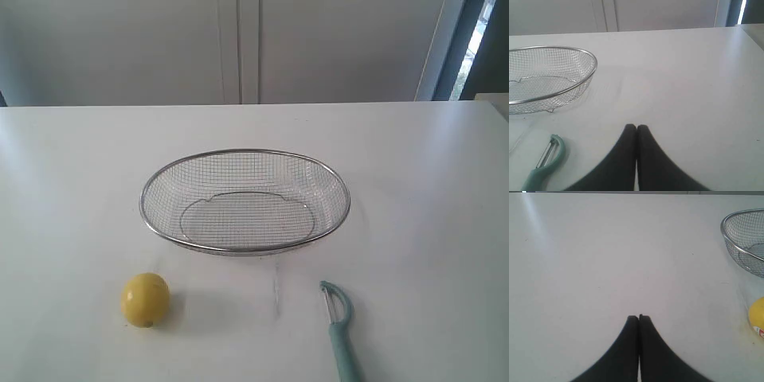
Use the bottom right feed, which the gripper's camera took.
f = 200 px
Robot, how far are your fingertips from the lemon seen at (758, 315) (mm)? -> About 202mm
